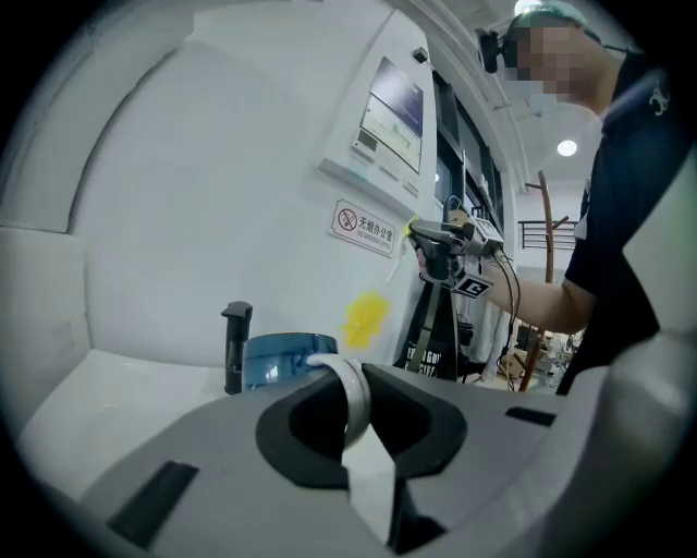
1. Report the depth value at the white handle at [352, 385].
9 cm
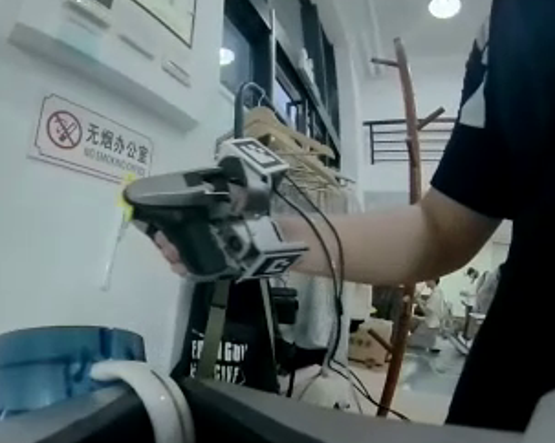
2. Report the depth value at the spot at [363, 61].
417 cm
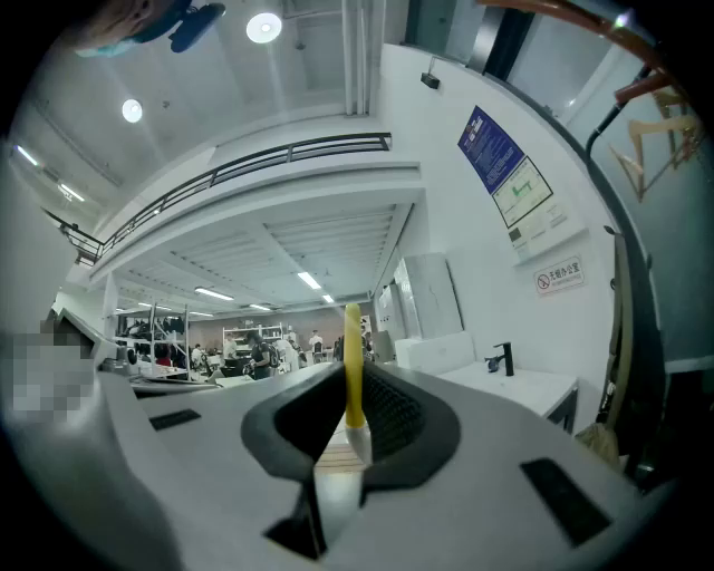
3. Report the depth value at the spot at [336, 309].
556 cm
